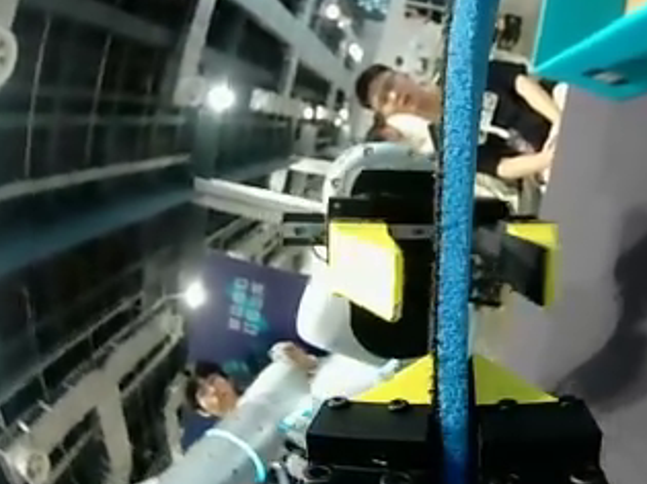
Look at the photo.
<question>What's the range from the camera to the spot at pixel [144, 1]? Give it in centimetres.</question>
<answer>514 cm</answer>
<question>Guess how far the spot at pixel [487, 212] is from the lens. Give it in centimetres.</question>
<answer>21 cm</answer>
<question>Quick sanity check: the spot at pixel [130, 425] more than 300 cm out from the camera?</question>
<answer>yep</answer>
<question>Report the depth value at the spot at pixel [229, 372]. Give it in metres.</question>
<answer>1.90 m</answer>
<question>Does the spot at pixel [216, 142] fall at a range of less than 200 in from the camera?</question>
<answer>nope</answer>
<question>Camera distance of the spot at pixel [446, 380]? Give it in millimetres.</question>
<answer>82 mm</answer>
